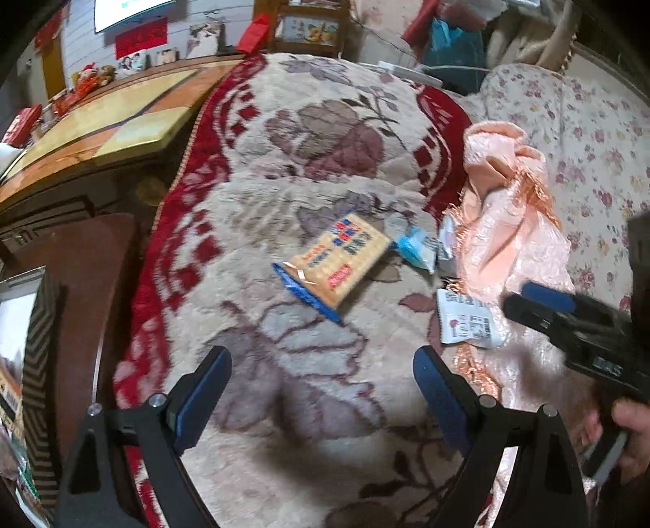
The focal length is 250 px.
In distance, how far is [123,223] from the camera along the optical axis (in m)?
0.216

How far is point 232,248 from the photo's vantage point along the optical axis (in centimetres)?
22.5

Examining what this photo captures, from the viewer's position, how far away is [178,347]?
0.174 m

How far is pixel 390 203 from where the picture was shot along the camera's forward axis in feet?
0.990

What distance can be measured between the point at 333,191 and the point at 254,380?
0.224 metres

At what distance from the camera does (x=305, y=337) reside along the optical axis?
194mm

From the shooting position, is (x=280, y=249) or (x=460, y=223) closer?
(x=280, y=249)

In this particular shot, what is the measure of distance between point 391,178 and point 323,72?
244 millimetres

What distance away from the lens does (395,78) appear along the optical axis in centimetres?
38.3

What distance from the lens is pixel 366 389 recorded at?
0.169 m

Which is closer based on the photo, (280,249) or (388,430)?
(388,430)

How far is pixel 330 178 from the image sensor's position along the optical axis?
1.081 feet

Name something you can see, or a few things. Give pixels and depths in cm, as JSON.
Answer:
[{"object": "cracker packet", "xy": [333, 264], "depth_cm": 21.3}, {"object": "floral blanket", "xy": [325, 134], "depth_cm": 31.0}, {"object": "small blue-and-white packet", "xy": [419, 248], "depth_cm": 23.6}, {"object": "barcode", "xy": [487, 327], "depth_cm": 21.6}, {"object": "peach cloth", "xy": [508, 228], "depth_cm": 26.0}]

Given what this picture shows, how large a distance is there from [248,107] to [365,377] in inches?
14.87

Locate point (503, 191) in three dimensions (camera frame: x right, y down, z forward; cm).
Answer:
(26.1, -12.7, 27.0)

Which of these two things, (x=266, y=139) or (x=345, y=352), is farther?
(x=266, y=139)

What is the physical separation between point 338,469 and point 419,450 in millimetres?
70

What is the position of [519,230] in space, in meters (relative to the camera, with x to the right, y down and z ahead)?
(0.277, -0.070, 0.262)
